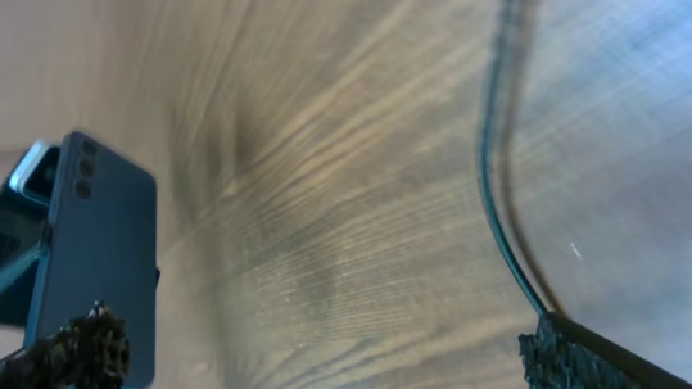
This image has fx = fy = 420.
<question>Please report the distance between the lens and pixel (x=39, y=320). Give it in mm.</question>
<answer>196 millimetres</answer>
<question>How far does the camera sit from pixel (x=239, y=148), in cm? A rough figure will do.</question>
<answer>37 centimetres</answer>
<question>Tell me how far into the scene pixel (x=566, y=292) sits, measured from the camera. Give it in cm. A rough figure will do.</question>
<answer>19 centimetres</answer>
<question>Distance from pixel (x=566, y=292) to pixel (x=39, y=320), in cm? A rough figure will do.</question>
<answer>24 centimetres</answer>
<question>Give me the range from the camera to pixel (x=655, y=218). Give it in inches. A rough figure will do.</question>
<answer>6 inches</answer>
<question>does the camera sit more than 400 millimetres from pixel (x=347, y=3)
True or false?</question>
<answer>false</answer>
